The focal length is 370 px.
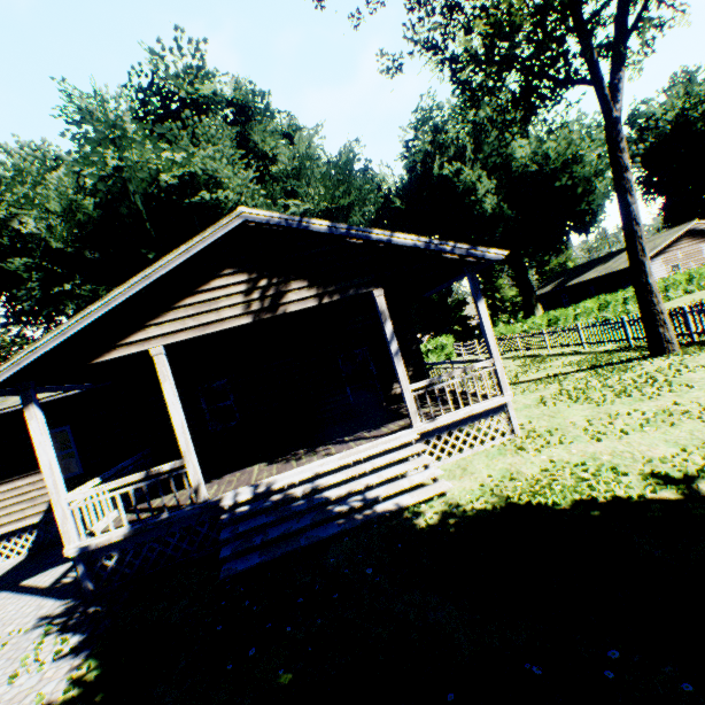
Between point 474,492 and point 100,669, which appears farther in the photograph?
point 474,492

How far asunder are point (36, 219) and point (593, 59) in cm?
2530

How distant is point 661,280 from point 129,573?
3711 centimetres

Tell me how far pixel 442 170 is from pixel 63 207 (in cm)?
2878

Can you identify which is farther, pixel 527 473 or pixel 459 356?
pixel 459 356

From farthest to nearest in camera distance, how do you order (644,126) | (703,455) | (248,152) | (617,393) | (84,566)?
(644,126), (248,152), (617,393), (84,566), (703,455)

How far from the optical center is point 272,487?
7714 mm

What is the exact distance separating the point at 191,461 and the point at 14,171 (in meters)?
28.9

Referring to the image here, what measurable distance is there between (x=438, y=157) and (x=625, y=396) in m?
32.9

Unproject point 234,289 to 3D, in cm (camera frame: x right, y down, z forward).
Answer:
(-258, -136, 809)

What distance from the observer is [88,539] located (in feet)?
24.4

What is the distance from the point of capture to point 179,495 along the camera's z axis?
9.30 meters

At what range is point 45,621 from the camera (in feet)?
22.7

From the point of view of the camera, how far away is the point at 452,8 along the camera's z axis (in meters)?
10.9

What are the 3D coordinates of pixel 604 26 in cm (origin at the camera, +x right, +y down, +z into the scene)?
(1117, -1440, 1624)

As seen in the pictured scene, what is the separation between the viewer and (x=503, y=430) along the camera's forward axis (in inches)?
363

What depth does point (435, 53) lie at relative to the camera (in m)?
11.9

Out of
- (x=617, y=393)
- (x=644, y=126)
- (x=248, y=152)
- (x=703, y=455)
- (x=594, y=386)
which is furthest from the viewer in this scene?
(x=644, y=126)

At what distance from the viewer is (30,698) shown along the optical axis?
494cm

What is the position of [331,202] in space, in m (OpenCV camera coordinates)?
(-1.59, -11.22, 27.69)

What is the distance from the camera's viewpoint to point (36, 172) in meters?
23.1

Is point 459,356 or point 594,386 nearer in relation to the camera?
point 594,386

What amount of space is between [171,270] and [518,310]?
6284cm
